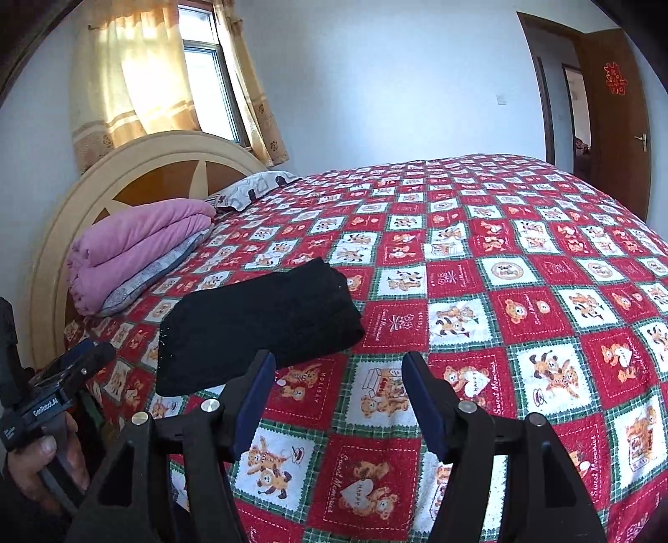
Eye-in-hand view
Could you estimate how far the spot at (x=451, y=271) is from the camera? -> Approx. 14.4 in
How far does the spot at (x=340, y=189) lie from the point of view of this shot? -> Approx. 37.5 in
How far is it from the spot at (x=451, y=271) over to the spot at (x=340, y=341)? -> Approx. 8.3 in
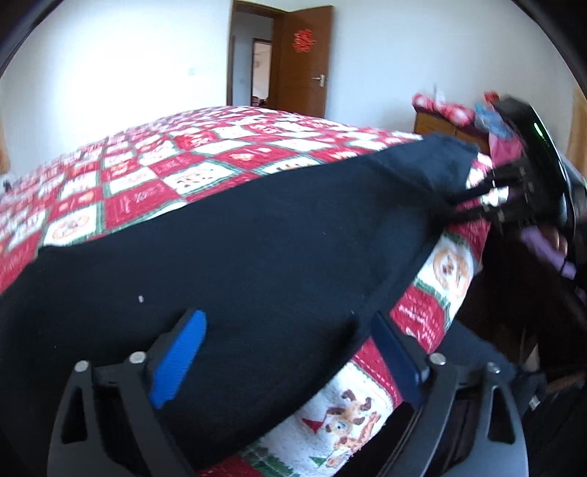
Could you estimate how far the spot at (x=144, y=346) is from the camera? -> Approx. 3.5 in
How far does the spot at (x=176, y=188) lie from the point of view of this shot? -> Approx. 9.1 in
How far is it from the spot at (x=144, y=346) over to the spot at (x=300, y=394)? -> Approx. 3.2 in
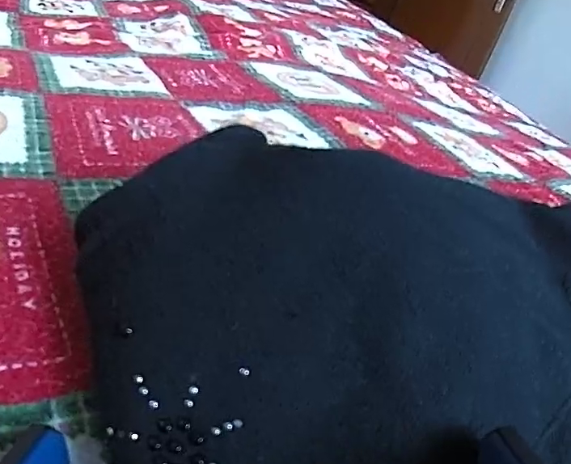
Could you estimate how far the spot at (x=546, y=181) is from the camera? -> Approx. 14.9 in
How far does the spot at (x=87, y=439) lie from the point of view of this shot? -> Approx. 4.1 in
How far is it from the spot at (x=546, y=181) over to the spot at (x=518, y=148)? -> Approx. 3.9 in
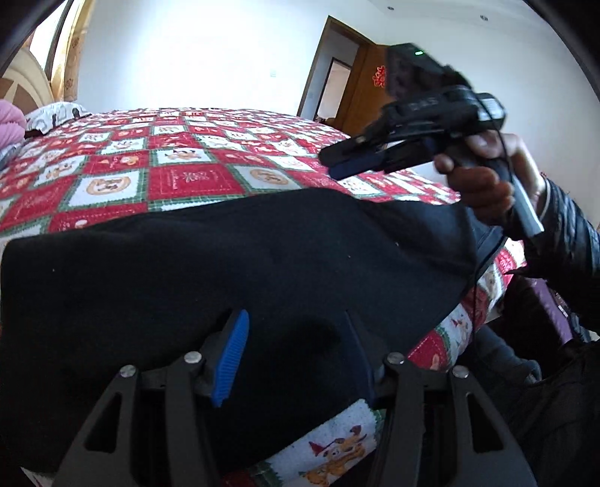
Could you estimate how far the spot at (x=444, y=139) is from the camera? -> Approx. 6.0 in
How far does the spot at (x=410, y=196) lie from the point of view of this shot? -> Approx. 15.9 in
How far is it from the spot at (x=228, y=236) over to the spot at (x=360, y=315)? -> Approx. 3.9 in
